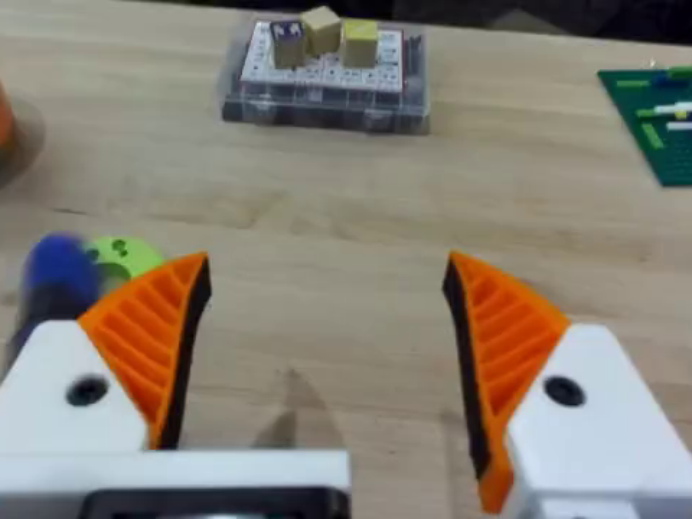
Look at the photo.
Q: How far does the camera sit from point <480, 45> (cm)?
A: 44.8
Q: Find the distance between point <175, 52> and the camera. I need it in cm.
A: 43.7
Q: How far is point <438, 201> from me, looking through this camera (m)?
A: 0.433
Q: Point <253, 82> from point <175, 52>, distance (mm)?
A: 72
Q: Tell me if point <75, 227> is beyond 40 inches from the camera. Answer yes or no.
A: No.
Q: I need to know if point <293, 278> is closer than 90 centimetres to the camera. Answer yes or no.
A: Yes.
